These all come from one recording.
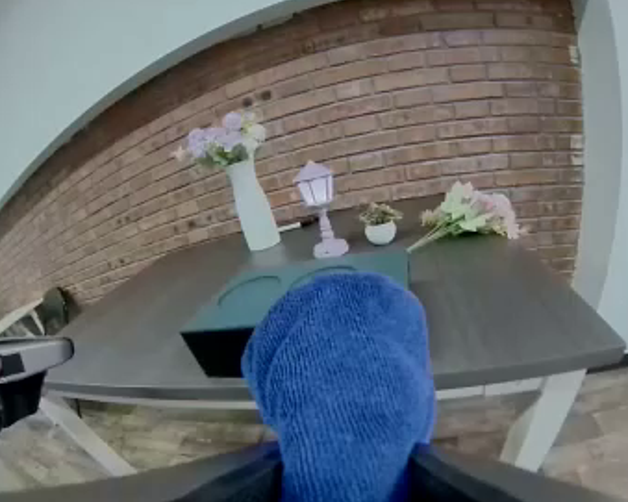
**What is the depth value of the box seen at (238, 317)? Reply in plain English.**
The box seen at (238, 317) sits about 270 mm away.

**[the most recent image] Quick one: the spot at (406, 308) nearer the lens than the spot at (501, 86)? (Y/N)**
Y

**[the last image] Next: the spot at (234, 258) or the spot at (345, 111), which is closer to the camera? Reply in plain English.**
Closer: the spot at (234, 258)

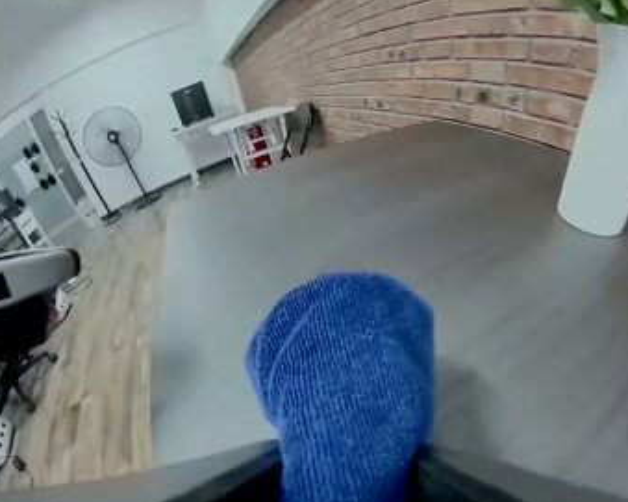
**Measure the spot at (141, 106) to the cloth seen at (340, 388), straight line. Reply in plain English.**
I get 4806 mm.

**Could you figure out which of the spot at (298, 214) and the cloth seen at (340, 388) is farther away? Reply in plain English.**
The spot at (298, 214) is the farther one.

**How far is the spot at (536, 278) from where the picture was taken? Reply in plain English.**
Somewhere near 211 mm.

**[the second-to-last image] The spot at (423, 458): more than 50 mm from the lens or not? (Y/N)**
Y

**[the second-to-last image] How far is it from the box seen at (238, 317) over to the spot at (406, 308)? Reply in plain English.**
Somewhere around 205 mm.

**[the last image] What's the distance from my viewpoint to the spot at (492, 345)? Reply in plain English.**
Depth: 171 mm.

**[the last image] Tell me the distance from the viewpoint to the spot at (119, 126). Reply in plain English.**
Its depth is about 3612 mm.

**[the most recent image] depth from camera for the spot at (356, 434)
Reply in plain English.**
Estimated at 69 mm.

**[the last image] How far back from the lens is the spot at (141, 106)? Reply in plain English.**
I'd estimate 3621 mm.

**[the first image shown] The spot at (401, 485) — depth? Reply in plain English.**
Approximately 69 mm.

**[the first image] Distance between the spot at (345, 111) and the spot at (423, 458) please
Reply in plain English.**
They're about 963 mm apart.

